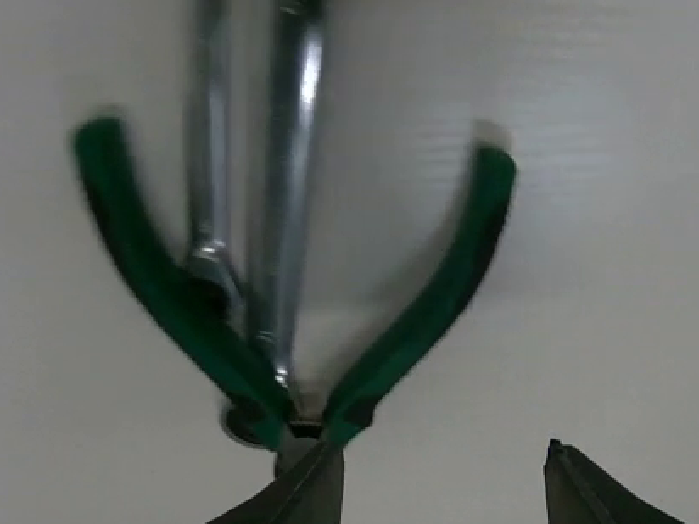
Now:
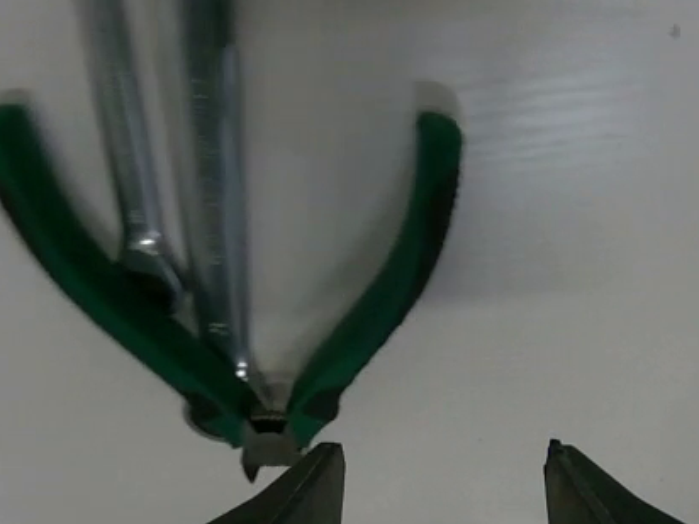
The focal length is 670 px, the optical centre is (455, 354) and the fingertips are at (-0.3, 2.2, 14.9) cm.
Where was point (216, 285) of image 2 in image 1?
[269, 295]
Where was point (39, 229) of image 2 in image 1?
[122, 233]
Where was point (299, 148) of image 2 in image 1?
[362, 172]
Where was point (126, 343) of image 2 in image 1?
[184, 344]
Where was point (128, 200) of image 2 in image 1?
[199, 211]
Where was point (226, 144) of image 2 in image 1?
[298, 167]
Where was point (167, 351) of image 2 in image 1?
[220, 354]
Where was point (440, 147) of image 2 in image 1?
[495, 177]
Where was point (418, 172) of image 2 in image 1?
[471, 199]
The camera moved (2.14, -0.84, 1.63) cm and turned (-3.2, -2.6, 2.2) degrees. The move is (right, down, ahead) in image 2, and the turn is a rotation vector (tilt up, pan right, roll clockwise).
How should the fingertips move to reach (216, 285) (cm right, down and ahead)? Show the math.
Same point in image 1: (269, 295)
Lens distortion: small
Corrected for the turn = (269, 295) rotated by (3.2, 2.6, -2.2) degrees = (298, 265)
Shift in x = 298 − 216 = 82 px
Pixels from centre = 298 − 455 = -157 px
Depth = (focal length × move right − pixels from centre × move ahead) / shift = (670 × 2.14 − (-157) × 1.63) / 82 = (1433.8 − (-255.91)) / 82 = 1689.71 / 82 = 20.6 cm
Right of the camera = (x − centre x) × depth / focal length = (216 − 455) × 20.6 / 670 = -7.3 cm
Down from the camera = (y − centre y) × depth / focal length = (285 − 354) × 20.6 / 670 = -2.1 cm
From the fingertips = (right, down, depth) − fingertips = (-7.3, -2.1, 20.6) − (-0.3, 2.2, 14.9) = (-7.0, -4.3, 5.7) cm
Between the fingers? no
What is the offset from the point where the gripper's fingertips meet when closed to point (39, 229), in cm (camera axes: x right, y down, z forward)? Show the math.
Same point in image 1: (122, 233)
Lens distortion: small
Corrected for the turn = (122, 233) rotated by (3.2, 2.6, -2.2) degrees = (151, 209)
Shift in x = 151 − 39 = 112 px
Pixels from centre = 151 − 455 = -304 px
Depth = (focal length × move right − pixels from centre × move ahead) / shift = (670 × 2.14 − (-304) × 1.63) / 112 = (1433.8 − (-495.52)) / 112 = 1929.32 / 112 = 17.2 cm
Right of the camera = (x − centre x) × depth / focal length = (39 − 455) × 17.2 / 670 = -10.7 cm
Down from the camera = (y − centre y) × depth / focal length = (229 − 354) × 17.2 / 670 = -3.2 cm
From the fingertips = (right, down, depth) − fingertips = (-10.7, -3.2, 17.2) − (-0.3, 2.2, 14.9) = (-10.4, -5.4, 2.3) cm
Between the fingers? no
